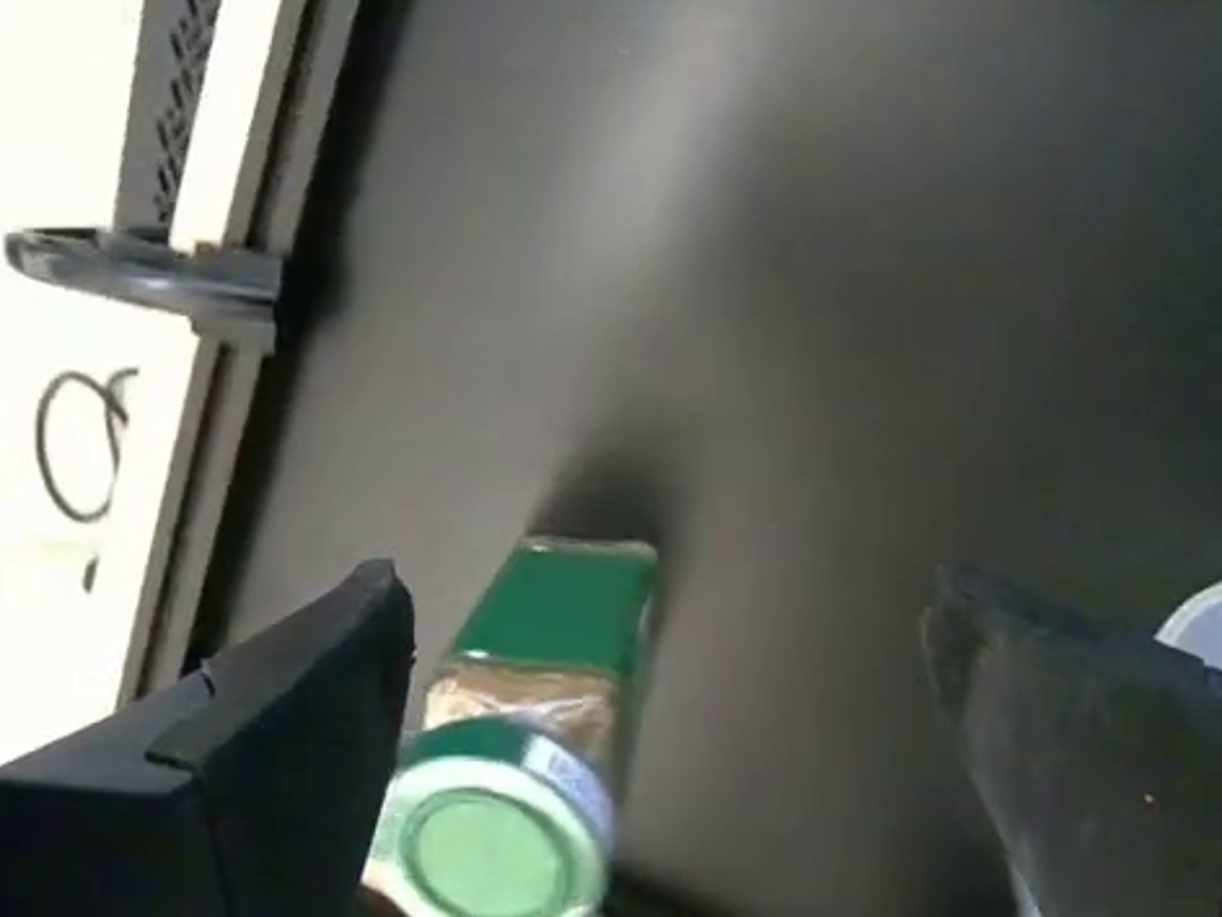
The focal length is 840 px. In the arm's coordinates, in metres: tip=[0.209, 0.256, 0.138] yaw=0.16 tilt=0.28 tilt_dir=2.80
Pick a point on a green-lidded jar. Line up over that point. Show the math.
Green-lidded jar: pixel (506, 791)
Spot straight below the gripper: (741, 439)
Error right in the picture: about -0.027 m
Error up in the picture: about -0.038 m
Picture right, in the arm's axes = (cos(yaw), sin(yaw)) = (cos(0.16), sin(0.16)) = (0.987, 0.159)
Picture up, in the arm's axes = (-sin(yaw), cos(yaw)) = (-0.159, 0.987)
Move = error right * picture right + error up * picture up = -0.027 * (0.987, 0.159) + (-0.038) * (-0.159, 0.987) = (-0.021, -0.042) m
Goal = tip + move = (0.209, 0.256) + (-0.021, -0.042) = (0.188, 0.214) m
Length of the move = sqrt((-0.021)^2 + (-0.042)^2) = 0.047 m
Lined up already (within 0.02 m)? 0.047 >= 0.02, so no
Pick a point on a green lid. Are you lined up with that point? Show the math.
Green lid: pixel (482, 843)
Spot straight below the gripper: (741, 439)
Error right in the picture: about -0.032 m
Error up in the picture: about -0.048 m
Picture right, in the arm's axes = (cos(yaw), sin(yaw)) = (cos(0.16), sin(0.16)) = (0.987, 0.159)
Picture up, in the arm's axes = (-sin(yaw), cos(yaw)) = (-0.159, 0.987)
Move = error right * picture right + error up * picture up = -0.032 * (0.987, 0.159) + (-0.048) * (-0.159, 0.987) = (-0.024, -0.052) m
Goal = tip + move = (0.209, 0.256) + (-0.024, -0.052) = (0.185, 0.204) m
Length of the move = sqrt((-0.024)^2 + (-0.052)^2) = 0.057 m
Lined up (within 0.02 m)? 0.057 >= 0.02, so no
